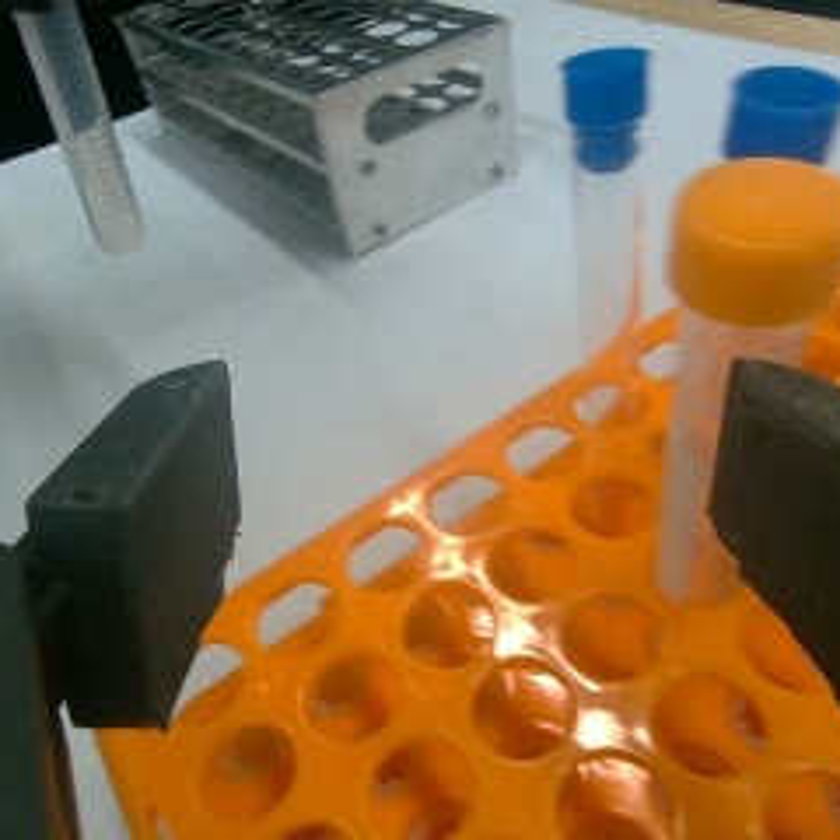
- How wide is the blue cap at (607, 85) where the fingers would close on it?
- 1.5 cm
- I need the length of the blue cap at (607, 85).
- 2.1 cm
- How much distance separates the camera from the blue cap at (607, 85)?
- 13.8 cm
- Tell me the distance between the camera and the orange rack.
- 14.2 cm
